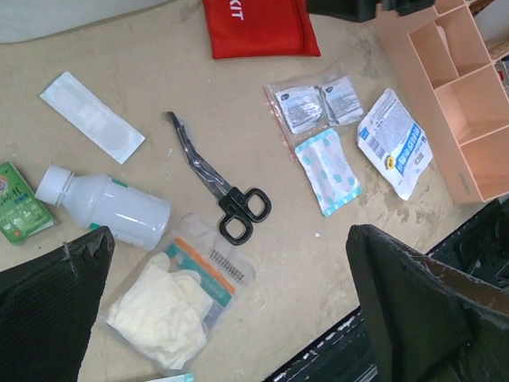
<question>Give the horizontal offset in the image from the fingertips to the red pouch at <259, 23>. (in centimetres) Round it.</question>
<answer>1 centimeter to the right</answer>
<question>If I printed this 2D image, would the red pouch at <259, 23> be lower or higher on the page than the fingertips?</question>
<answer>higher</answer>
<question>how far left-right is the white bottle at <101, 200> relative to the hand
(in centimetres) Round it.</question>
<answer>11 centimeters to the left</answer>
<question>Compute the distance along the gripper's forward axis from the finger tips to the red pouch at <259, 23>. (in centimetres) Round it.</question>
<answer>32 centimeters</answer>
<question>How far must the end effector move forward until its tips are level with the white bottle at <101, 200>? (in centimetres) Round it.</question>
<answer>10 centimeters</answer>
